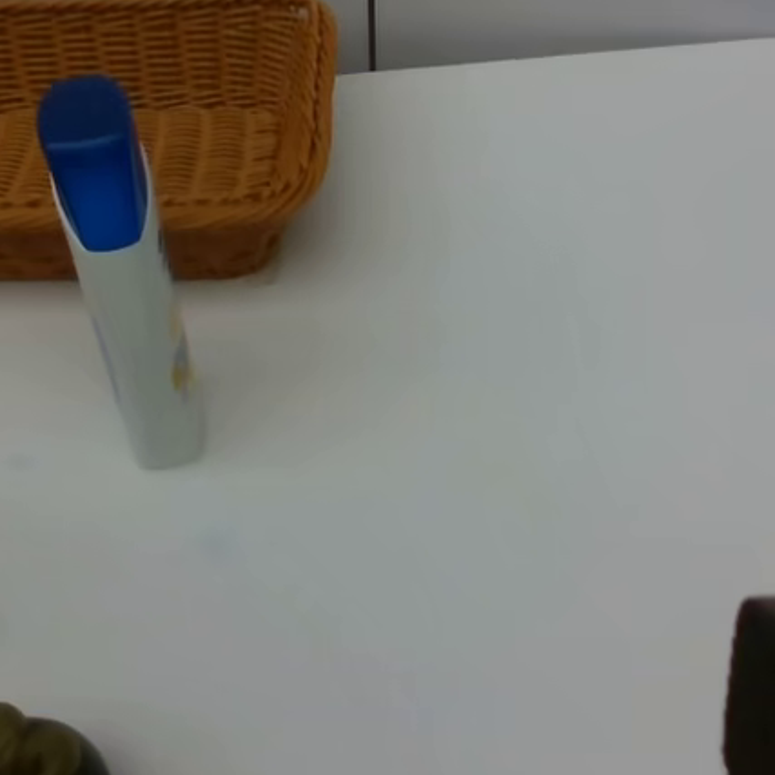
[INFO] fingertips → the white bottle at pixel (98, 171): 26 cm
